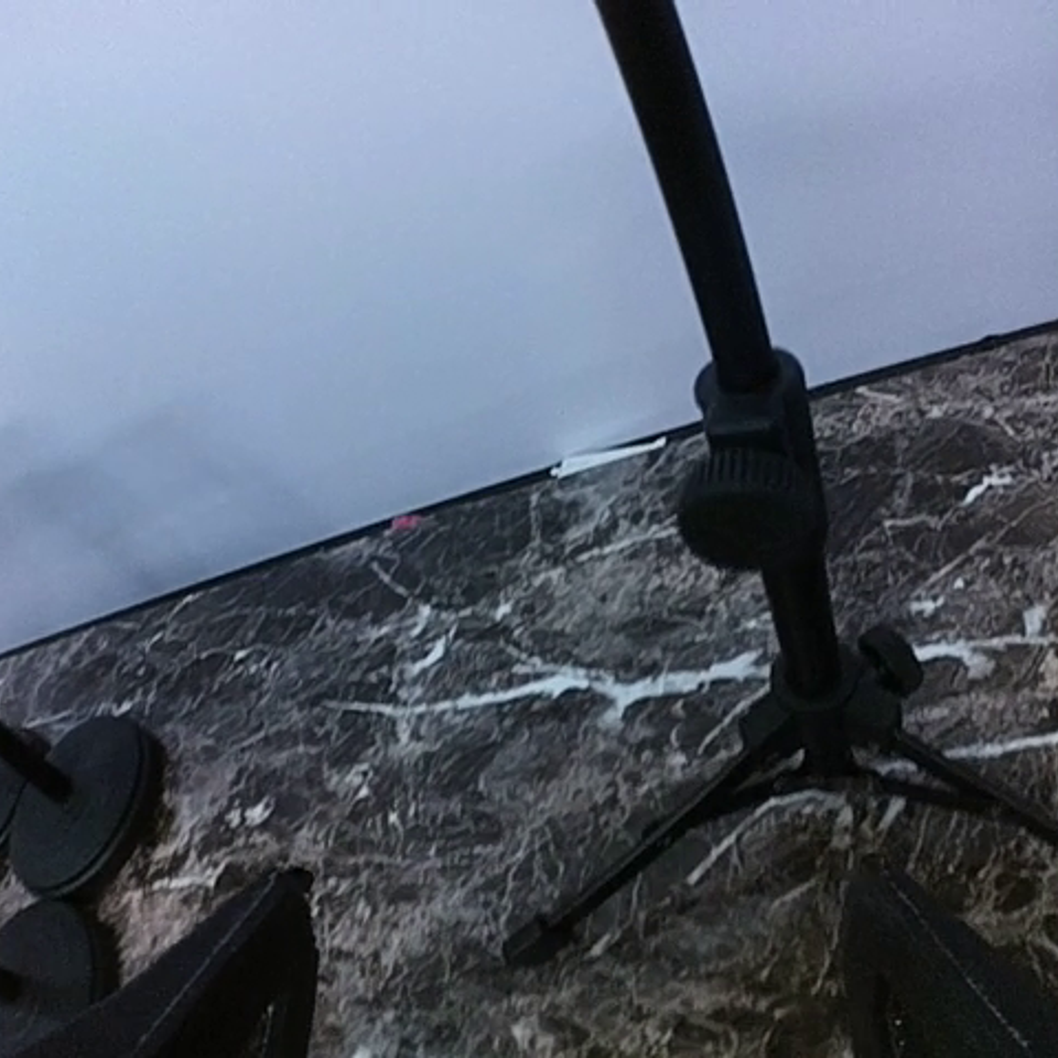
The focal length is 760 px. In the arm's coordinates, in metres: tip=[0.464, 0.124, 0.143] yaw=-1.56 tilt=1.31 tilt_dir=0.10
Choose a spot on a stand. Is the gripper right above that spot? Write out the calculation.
Stand: at (752, 512)
Spot straight below the gripper: (733, 1048)
Offset right in the picture ~ 0.035 m
Offset up in the picture ~ 0.050 m
Picture right, in the arm's axes = (cos(yaw), sin(yaw)) = (cos(-1.56), sin(-1.56)) = (0.011, -1.000)
Picture up, in the arm's axes = (-sin(yaw), cos(yaw)) = (1.000, 0.011)
Move = offset right * picture right + offset up * picture up = 0.035 * (0.011, -1.000) + 0.050 * (1.000, 0.011) = (0.050, -0.034) m
Target = tip + move = (0.464, 0.124) + (0.050, -0.034) = (0.514, 0.090) m
Distance to move = sqrt(0.050**2 + (-0.034)**2) = 0.060 m
Lined up (within 0.02 m)? 0.060 >= 0.02, so no
